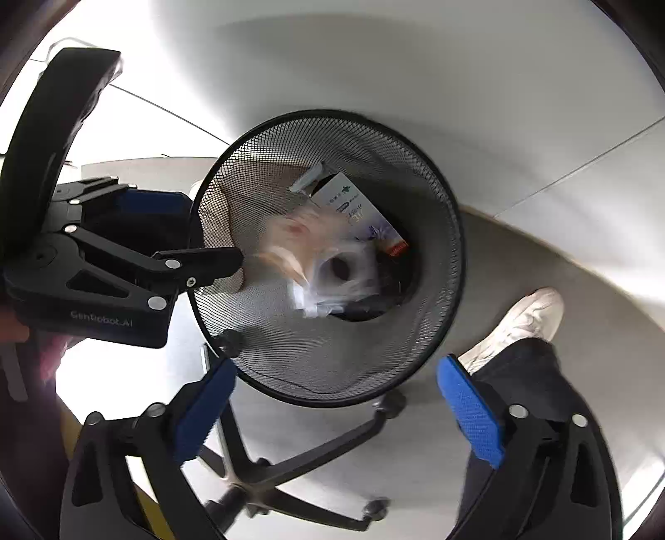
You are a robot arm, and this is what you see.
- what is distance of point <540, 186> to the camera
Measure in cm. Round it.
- 17 cm
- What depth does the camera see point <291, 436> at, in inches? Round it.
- 22 in
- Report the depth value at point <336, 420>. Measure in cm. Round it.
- 52 cm
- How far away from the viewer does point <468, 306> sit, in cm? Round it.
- 42 cm
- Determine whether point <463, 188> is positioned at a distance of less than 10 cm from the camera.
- No
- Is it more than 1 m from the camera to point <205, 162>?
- No
